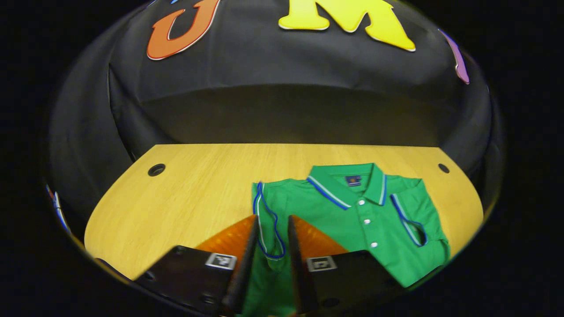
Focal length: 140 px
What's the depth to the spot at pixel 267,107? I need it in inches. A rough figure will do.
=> 10
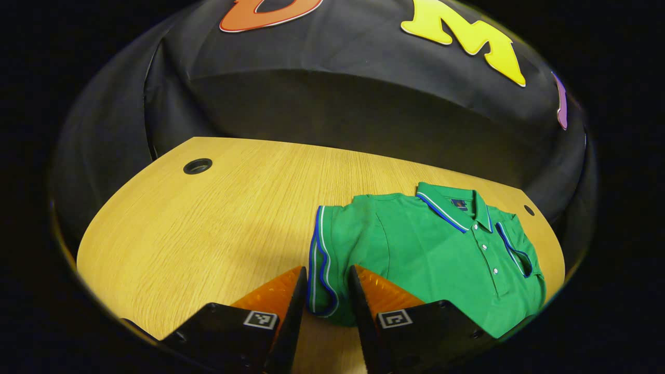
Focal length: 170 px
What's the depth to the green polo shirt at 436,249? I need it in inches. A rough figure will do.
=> 6
